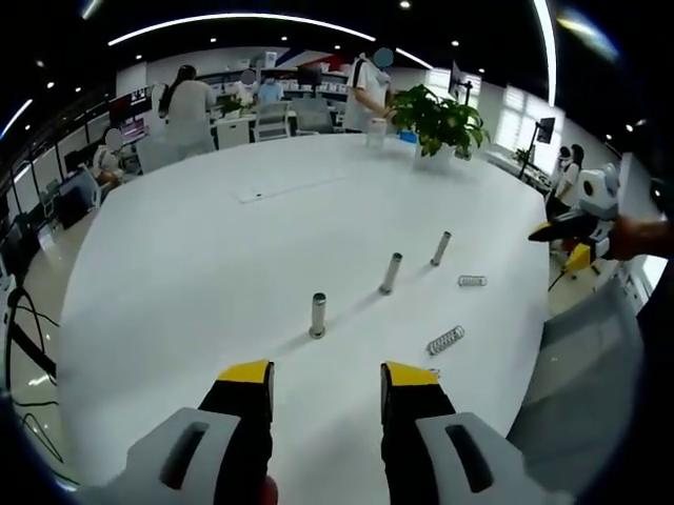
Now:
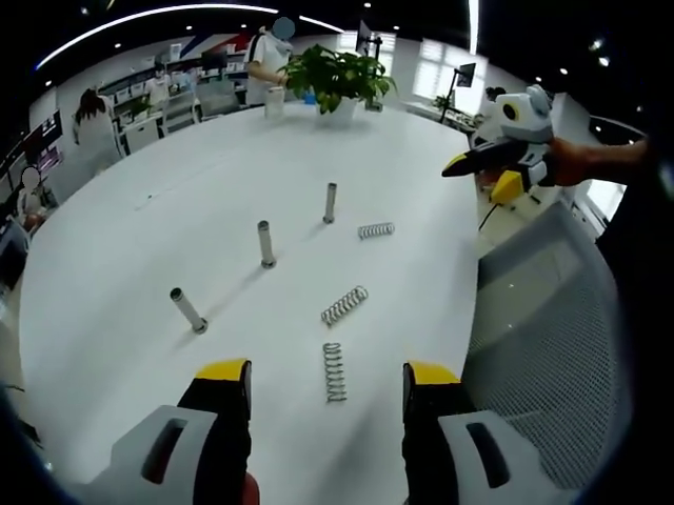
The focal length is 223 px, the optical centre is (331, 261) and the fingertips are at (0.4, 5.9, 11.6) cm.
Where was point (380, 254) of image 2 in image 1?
[474, 302]
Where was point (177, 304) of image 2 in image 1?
[316, 308]
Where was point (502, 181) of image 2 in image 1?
[576, 253]
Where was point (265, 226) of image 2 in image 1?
[399, 258]
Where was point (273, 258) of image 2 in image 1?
[391, 286]
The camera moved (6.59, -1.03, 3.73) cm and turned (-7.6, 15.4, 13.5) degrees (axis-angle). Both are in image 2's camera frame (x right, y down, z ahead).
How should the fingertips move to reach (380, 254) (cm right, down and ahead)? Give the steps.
Same point in image 1: (474, 302)
Lens distortion: too large to triangulate
Estimated depth ≈ 27.5 cm
Right of the camera ≈ 6.2 cm
Down from the camera ≈ -1.0 cm
Offset = (right, down, depth) - fingertips = (6.2, -1.0, 27.5) - (0.4, 5.9, 11.6) = (5.8, -6.9, 15.9) cm
Between the fingers? no
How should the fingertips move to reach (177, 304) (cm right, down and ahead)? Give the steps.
Same point in image 1: (316, 308)
Lens distortion: too large to triangulate
Estimated depth ≈ 14.4 cm
Right of the camera ≈ -12.2 cm
Down from the camera ≈ 3.4 cm
Offset = (right, down, depth) - fingertips = (-12.2, 3.4, 14.4) - (0.4, 5.9, 11.6) = (-12.6, -2.5, 2.8) cm
Between the fingers? no
